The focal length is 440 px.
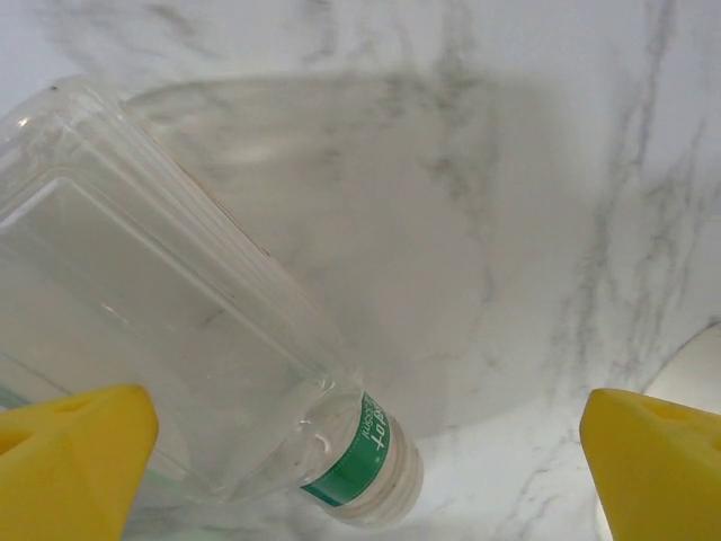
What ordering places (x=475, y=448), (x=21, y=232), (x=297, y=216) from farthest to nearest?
(x=475, y=448)
(x=297, y=216)
(x=21, y=232)

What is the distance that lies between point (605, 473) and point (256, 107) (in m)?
0.131

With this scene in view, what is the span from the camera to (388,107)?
156 millimetres

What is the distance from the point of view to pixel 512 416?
24.5 centimetres

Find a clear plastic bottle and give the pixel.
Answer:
(169, 327)

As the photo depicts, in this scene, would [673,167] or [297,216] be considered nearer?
[297,216]

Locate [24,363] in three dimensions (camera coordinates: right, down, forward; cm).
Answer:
(-9.8, 2.8, 12.8)

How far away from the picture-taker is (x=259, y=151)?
14.0cm

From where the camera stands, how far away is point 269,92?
137 mm

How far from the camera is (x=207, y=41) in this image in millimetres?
125

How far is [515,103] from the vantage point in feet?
0.593

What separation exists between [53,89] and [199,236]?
0.053 m

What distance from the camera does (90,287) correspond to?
0.130m

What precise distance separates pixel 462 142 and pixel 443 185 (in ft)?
0.060

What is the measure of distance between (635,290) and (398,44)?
21.1cm

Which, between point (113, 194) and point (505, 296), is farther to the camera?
point (505, 296)

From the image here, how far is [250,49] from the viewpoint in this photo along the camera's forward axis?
0.130m

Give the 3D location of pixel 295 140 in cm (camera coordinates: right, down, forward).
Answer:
(-2.1, -4.2, 14.5)
